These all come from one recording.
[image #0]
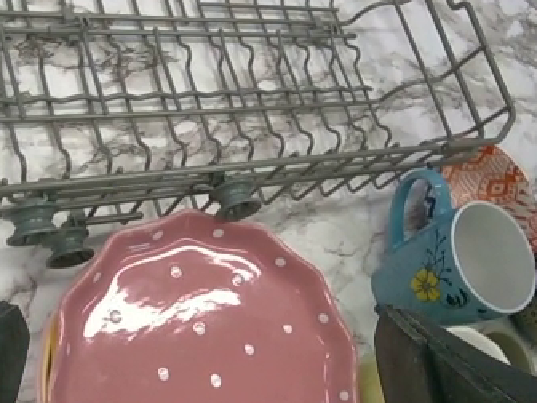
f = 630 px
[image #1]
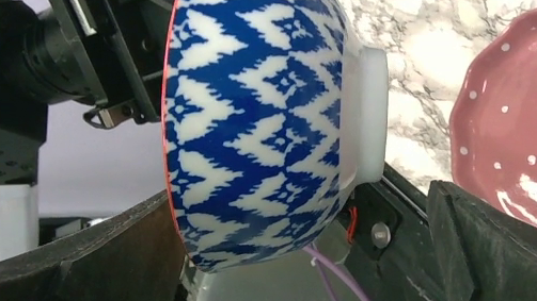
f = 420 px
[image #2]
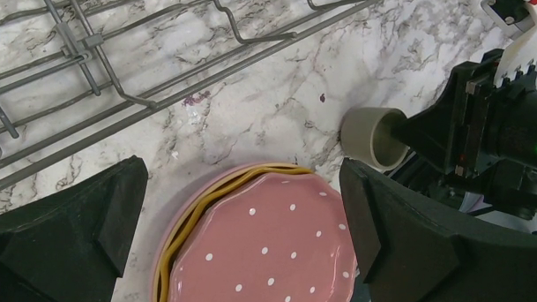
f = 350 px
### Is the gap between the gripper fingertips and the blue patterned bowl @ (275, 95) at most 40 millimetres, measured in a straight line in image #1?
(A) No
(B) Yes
(A)

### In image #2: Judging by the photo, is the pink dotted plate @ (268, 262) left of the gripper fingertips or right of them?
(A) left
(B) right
(B)

